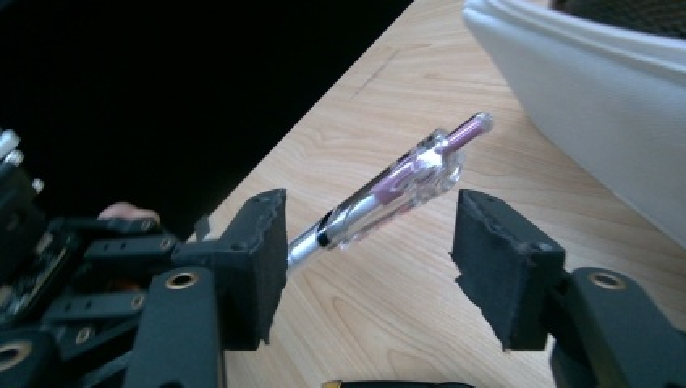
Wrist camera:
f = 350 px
Question: The point at x=669, y=167 or the point at x=376, y=278, farther from camera?
Answer: The farther one is the point at x=376, y=278.

Question: The point at x=537, y=322 or the point at x=442, y=52, farther from camera?
Answer: The farther one is the point at x=442, y=52.

Question: The point at x=347, y=37 or the point at x=665, y=84, farther from camera?
Answer: The farther one is the point at x=347, y=37.

Question: In this image, is the point at x=641, y=16 over 30 centimeters away from the camera?
Answer: No.

